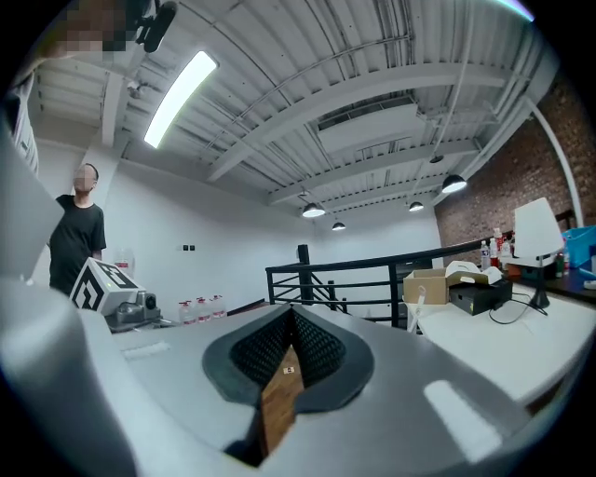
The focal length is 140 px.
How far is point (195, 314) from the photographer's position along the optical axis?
1.76m

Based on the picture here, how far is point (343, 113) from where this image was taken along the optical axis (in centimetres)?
151.8

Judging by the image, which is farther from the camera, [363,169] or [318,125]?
[363,169]

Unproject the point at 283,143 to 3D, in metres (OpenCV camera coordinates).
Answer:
(-0.193, -1.599, 2.220)

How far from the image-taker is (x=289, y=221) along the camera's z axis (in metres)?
4.98

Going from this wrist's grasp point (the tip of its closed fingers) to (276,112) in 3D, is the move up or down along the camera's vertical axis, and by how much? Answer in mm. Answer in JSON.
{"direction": "up", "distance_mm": 1734}

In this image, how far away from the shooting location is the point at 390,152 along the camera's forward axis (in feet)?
8.17

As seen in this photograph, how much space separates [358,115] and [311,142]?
98.0cm

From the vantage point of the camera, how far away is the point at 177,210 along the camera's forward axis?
1956 mm

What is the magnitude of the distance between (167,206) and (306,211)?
8.626 ft

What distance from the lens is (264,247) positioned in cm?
373.1

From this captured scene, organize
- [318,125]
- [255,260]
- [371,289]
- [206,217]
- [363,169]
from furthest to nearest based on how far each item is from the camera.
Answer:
[371,289] → [255,260] → [363,169] → [206,217] → [318,125]

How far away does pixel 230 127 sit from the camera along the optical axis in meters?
1.69

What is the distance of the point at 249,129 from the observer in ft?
5.94

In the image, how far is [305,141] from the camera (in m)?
2.23

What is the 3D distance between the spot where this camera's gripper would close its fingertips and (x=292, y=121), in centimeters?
199.5

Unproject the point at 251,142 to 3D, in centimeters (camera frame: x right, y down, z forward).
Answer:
(-61.5, -132.9, 178.0)

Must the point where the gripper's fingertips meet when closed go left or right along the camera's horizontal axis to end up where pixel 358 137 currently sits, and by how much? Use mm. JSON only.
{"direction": "right", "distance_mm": 939}

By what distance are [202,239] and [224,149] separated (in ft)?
5.51

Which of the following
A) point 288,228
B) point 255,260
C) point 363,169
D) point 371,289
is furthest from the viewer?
point 371,289

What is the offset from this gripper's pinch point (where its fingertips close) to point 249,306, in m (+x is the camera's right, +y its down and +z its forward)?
(-1.038, 1.624, 2.843)

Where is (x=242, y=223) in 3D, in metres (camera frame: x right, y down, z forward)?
(-1.217, -0.257, 3.185)

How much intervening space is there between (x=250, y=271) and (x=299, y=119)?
3.07 metres

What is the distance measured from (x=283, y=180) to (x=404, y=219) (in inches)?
211.55

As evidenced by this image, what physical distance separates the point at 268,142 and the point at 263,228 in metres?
2.35

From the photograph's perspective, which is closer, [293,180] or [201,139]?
[201,139]
